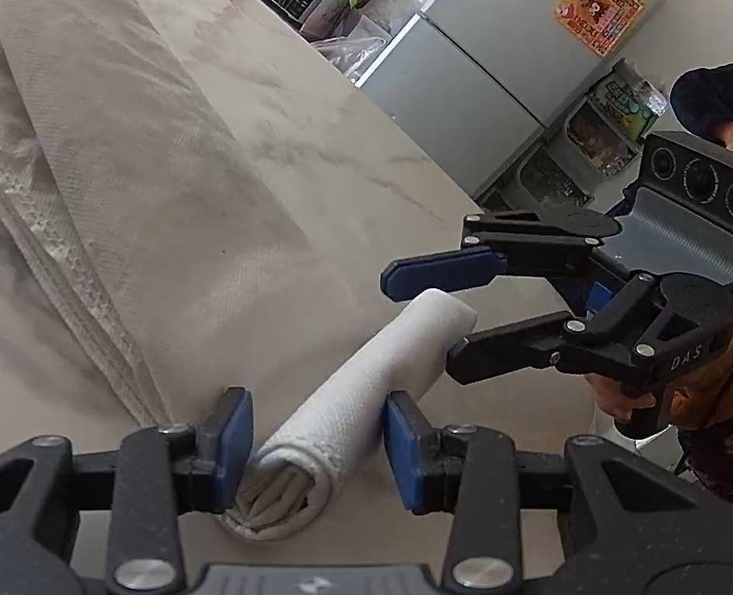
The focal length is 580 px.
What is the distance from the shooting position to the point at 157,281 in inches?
6.07

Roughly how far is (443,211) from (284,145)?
16.4 centimetres

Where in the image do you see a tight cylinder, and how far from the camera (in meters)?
(328, 430), 0.140 meters

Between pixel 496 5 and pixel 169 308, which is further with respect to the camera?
pixel 496 5

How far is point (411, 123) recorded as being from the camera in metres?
1.771

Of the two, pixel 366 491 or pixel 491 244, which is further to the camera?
pixel 491 244

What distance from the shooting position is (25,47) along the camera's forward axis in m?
0.161

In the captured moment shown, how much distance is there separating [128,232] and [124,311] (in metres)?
0.028

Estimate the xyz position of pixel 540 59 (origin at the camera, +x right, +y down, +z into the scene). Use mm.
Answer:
(537, -707, 1579)

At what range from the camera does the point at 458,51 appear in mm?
1643

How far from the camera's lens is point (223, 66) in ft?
1.136

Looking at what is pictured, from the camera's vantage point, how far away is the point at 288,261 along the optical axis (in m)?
0.207

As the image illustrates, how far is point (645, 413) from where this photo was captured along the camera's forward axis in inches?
11.87

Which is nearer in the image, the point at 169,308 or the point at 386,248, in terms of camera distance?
the point at 169,308

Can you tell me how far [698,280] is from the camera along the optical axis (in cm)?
23.0

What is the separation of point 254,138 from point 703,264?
0.244 metres

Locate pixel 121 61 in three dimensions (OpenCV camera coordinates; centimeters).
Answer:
(-9.0, -8.8, 18.7)

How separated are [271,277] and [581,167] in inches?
74.97
